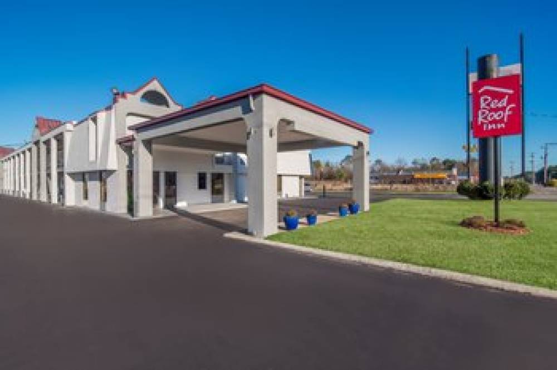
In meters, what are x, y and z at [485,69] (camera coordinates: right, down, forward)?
(16.48, -9.18, 22.33)

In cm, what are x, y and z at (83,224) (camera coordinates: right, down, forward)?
(-961, 195, 1384)

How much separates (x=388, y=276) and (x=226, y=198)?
19848 mm

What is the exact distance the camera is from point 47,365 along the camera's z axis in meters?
3.08

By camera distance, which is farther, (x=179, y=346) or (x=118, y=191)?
(x=118, y=191)

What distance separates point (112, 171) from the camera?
60.5 feet

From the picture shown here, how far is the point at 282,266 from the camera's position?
6824 mm

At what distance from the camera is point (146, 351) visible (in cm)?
332

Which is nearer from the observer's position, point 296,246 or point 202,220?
point 296,246

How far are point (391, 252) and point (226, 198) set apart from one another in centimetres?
1865

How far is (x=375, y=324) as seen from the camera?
397cm

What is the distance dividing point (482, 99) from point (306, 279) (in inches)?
388

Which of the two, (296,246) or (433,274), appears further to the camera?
(296,246)

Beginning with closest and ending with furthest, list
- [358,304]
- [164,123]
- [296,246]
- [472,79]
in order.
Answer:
[358,304] → [296,246] → [164,123] → [472,79]

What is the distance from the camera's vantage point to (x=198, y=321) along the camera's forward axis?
13.2 ft

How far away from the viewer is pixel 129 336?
3633mm

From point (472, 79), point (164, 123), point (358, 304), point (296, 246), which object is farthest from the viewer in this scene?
point (472, 79)

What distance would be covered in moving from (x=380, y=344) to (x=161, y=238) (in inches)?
345

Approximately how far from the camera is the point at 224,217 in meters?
16.1

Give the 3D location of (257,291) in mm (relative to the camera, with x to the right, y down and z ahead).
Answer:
(-393, 1959, 5137)

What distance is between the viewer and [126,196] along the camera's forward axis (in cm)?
1850

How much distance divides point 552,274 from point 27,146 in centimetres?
4880

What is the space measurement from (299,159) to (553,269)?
28.2 m
